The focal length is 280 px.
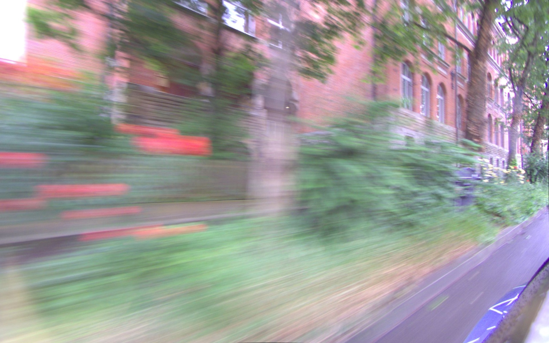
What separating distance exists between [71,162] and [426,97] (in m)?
20.0

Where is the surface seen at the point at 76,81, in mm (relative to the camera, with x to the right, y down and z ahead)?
(-3668, -1580, 5352)

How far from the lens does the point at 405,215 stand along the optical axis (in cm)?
688

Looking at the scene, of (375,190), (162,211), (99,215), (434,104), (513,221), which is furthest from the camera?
(434,104)

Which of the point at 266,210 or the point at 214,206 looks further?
the point at 266,210

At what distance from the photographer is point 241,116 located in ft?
55.3

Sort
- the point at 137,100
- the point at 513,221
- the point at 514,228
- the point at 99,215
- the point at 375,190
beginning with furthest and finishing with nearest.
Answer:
the point at 137,100, the point at 513,221, the point at 514,228, the point at 99,215, the point at 375,190

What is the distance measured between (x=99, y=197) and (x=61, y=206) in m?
0.64

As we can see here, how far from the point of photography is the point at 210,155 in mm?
7827

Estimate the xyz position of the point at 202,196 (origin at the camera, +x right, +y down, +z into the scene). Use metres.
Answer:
(-1.66, 0.66, 6.96)

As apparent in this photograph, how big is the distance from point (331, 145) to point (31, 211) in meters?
5.03

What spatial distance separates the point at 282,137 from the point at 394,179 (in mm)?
2010

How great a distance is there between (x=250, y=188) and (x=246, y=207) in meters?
1.51

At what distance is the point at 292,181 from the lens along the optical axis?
3.67 m

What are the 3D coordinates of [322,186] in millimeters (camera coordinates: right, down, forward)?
(720, 244, 3966)

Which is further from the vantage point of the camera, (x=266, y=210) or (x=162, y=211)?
(x=266, y=210)

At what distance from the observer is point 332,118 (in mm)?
4440

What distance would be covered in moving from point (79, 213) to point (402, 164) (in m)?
6.15

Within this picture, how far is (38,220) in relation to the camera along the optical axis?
191 inches

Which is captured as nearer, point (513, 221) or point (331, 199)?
point (331, 199)

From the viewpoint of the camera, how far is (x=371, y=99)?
13.4 feet

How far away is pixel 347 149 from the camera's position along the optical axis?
183 inches

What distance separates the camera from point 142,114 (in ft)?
43.4
